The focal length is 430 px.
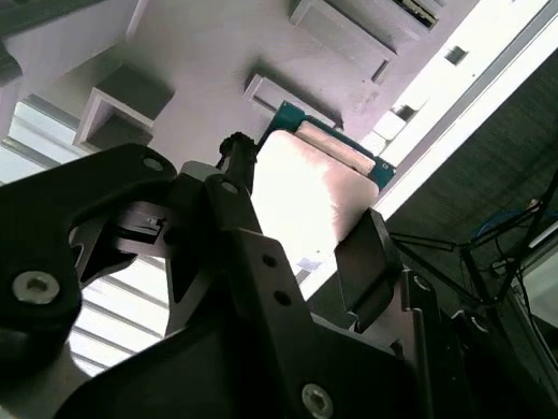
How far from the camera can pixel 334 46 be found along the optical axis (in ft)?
0.706

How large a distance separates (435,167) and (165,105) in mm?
170

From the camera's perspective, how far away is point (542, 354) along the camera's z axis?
1.001 meters

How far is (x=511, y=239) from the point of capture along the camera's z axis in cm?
122.6

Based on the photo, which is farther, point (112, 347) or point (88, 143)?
point (112, 347)

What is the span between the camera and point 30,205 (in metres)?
0.078

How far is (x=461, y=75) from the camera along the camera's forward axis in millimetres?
238

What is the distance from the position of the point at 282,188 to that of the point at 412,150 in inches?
5.88

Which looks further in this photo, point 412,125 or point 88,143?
point 412,125

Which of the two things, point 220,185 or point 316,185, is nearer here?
point 220,185

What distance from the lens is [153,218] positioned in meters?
0.105

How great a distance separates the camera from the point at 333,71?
23.4 centimetres

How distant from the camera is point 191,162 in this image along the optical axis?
127mm

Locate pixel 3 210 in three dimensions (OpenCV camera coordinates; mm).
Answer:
(-49, 0, 74)

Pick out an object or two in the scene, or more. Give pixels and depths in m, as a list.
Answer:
- cpu [310, 194]: 0.146 m

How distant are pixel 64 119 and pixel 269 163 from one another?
0.628 feet

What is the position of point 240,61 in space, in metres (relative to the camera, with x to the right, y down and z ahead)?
(-0.021, -0.081, 0.236)

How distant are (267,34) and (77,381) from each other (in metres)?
0.203
